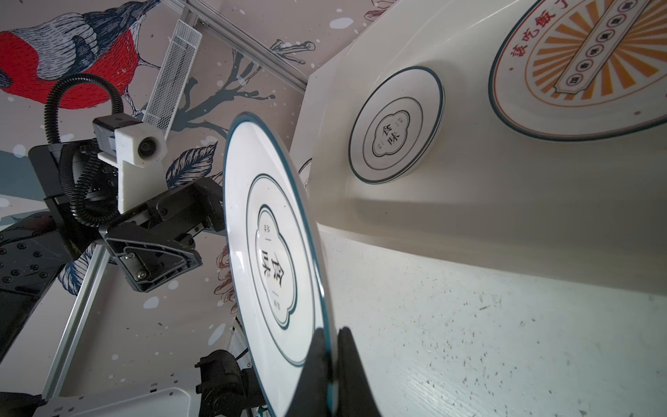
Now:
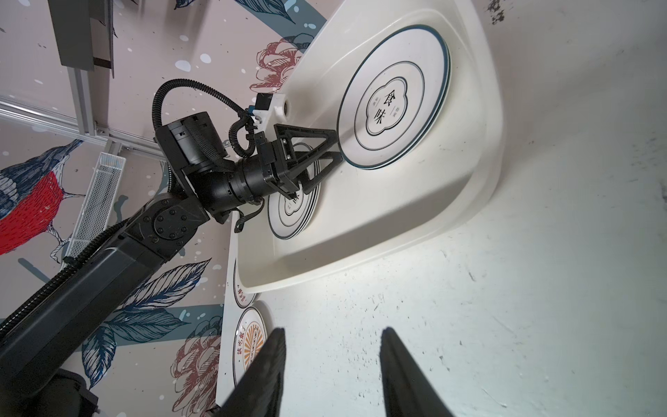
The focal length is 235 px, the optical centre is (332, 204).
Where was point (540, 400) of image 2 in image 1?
out of view
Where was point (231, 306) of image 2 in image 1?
hidden
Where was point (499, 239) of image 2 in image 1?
out of view
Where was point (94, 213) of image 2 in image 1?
[166, 90]
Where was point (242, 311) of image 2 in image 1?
hidden
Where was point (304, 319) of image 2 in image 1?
[369, 274]
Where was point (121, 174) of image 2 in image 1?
[195, 53]
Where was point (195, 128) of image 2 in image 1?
moved
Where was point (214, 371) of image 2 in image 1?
hidden
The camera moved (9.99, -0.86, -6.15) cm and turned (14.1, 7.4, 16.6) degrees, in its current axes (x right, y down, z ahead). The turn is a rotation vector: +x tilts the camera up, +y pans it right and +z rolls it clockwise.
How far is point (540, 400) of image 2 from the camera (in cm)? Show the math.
Same point in image 1: out of view, so can't triangulate
Depth by eye ≈ 17.2 cm
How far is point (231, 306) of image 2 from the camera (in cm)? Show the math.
Same point in image 1: hidden, so can't triangulate
Depth by eye ≈ 67.5 cm
